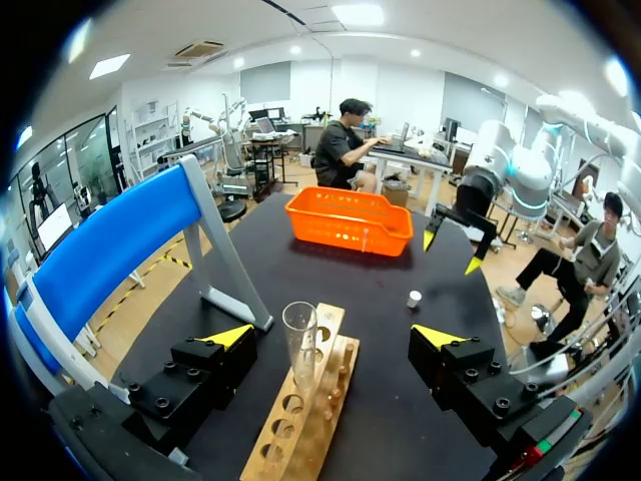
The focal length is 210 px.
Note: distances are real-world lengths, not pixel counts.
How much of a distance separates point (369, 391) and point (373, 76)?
17.768 feet

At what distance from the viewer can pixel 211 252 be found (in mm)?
475

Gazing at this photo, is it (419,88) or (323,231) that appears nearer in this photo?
(323,231)

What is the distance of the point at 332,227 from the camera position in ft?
1.551

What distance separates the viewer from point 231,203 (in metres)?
1.592

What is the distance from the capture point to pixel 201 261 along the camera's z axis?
11.99 inches

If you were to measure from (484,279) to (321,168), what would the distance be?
5.355 ft

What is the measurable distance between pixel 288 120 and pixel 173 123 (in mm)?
2881

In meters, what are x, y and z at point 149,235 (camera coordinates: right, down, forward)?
(-0.176, -0.015, 0.151)

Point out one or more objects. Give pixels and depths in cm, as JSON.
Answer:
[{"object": "wooden rack", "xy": [300, 426], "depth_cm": 14.9}]

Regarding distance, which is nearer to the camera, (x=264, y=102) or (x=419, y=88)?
(x=419, y=88)

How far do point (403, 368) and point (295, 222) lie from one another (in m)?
0.376

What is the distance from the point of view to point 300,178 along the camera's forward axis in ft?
10.076

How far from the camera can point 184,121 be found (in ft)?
5.868

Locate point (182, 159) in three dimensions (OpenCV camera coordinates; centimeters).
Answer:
(-16.3, -10.1, 17.7)

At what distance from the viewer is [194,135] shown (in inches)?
147.06

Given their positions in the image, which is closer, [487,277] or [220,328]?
[220,328]

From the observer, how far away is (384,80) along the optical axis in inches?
141.52
